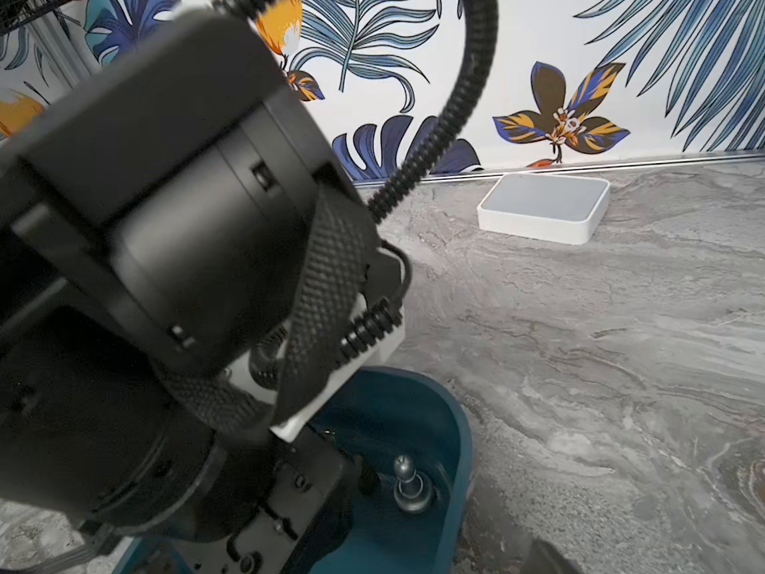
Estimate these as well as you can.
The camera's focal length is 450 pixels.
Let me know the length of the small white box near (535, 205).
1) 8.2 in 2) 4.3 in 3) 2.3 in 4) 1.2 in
2) 4.3 in
